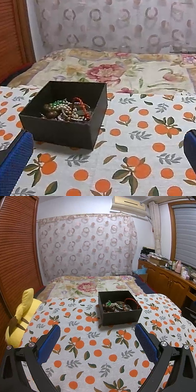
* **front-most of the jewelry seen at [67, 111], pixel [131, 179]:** pixel [131, 179]
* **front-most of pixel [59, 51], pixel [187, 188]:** pixel [187, 188]
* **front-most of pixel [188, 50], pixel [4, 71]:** pixel [4, 71]
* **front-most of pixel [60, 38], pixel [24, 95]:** pixel [24, 95]
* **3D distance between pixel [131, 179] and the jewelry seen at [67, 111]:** 17 cm
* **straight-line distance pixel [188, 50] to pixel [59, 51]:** 148 cm
